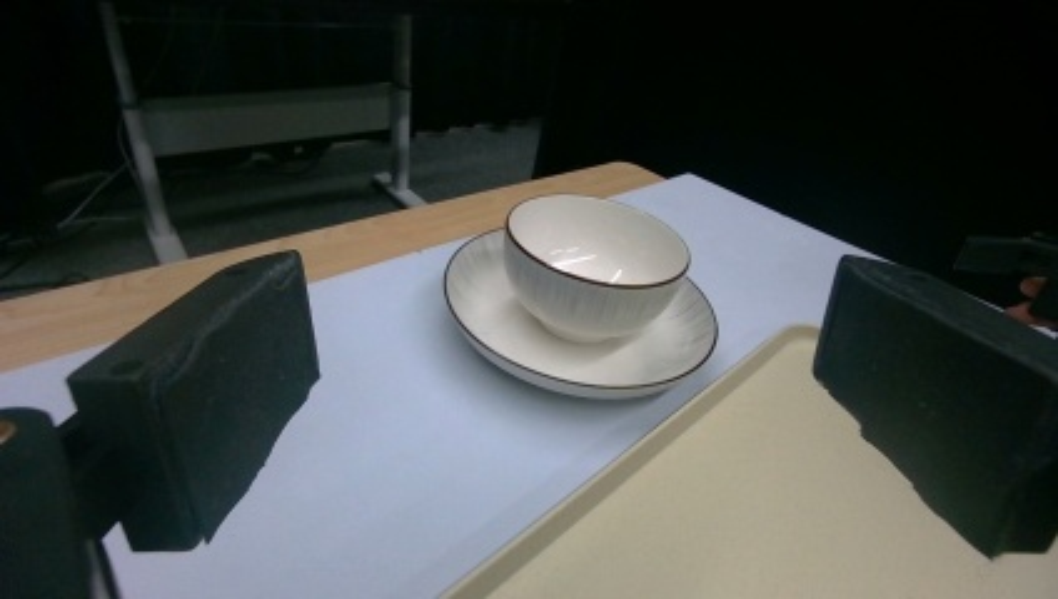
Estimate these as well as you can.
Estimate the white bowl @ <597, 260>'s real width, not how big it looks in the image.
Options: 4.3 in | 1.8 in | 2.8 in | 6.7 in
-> 4.3 in
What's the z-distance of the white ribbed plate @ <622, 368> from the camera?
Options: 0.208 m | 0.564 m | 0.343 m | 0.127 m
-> 0.343 m
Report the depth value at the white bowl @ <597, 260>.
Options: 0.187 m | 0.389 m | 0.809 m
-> 0.389 m
